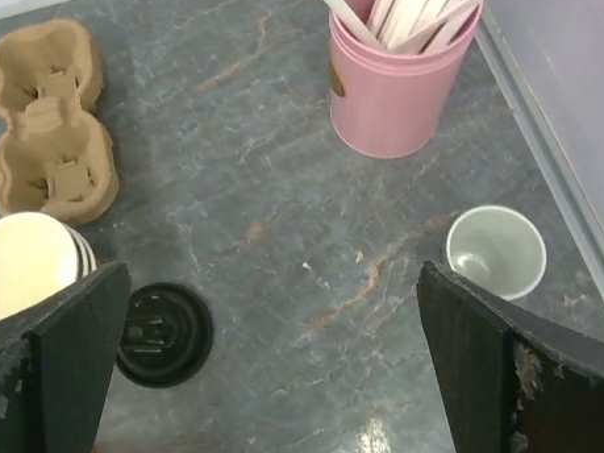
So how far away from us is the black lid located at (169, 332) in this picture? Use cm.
43.0 cm.
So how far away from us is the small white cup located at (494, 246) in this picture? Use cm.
39.9 cm.
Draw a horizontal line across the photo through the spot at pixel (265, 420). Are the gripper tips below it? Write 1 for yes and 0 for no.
0.
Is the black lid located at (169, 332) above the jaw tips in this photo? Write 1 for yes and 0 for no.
0.
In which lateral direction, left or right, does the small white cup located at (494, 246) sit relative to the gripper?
Right.
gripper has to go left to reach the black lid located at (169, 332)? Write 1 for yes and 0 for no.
1
